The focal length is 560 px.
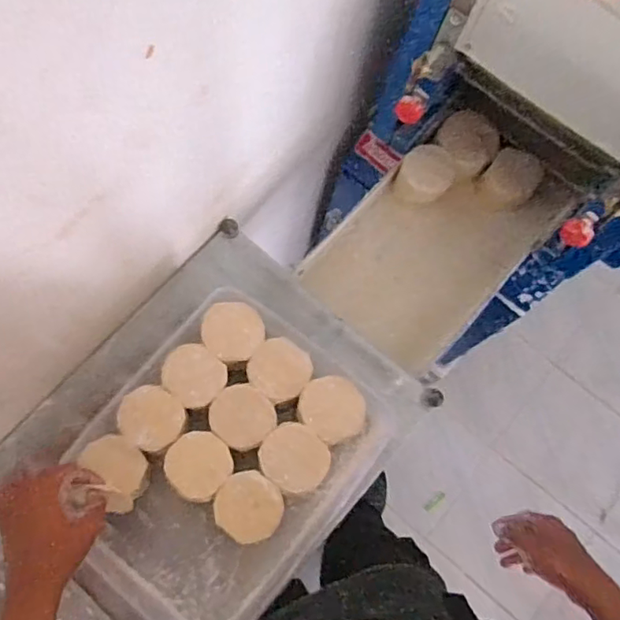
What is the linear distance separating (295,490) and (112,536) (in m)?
0.24

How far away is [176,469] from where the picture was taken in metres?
0.64

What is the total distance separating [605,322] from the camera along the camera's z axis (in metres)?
1.62

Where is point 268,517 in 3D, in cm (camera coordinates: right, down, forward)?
(-5.2, 23.5, 62.4)

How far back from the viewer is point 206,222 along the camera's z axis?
759mm

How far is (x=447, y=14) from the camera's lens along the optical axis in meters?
0.67

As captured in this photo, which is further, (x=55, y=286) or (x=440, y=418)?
(x=440, y=418)

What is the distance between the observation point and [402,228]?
2.823 feet

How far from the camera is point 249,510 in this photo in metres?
0.61

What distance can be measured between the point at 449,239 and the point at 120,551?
639 mm

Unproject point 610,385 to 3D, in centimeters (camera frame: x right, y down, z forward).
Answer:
(81.6, 21.4, 167.7)

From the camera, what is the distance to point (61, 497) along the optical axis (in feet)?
1.67

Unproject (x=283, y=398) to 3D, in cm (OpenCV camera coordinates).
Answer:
(-3.9, 11.1, 69.5)

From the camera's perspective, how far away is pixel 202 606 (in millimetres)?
645

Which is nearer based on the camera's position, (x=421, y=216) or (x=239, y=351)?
(x=239, y=351)

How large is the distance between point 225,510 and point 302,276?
14.98 inches

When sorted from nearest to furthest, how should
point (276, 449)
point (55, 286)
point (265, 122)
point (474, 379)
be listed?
point (55, 286) → point (276, 449) → point (265, 122) → point (474, 379)

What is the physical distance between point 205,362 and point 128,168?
0.874ft

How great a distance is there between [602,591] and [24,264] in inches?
24.95

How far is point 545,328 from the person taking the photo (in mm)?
1662

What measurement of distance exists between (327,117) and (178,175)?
1.173ft

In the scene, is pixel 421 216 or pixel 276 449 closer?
pixel 276 449

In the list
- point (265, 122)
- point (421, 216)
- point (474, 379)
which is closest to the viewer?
point (265, 122)
